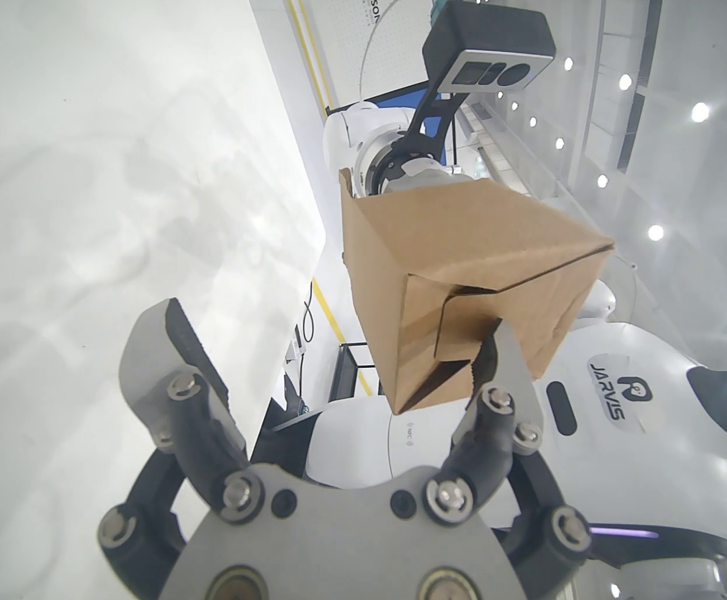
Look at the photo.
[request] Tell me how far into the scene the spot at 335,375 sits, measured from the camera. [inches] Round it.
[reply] Estimated at 86 inches.
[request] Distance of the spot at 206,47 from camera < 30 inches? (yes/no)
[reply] yes
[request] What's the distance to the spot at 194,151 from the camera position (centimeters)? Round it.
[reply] I'd say 31 centimeters.
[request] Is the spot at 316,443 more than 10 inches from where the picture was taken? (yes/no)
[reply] yes
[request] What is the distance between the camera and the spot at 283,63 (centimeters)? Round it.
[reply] 198 centimeters.
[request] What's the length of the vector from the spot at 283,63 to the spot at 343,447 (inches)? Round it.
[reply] I get 100 inches.
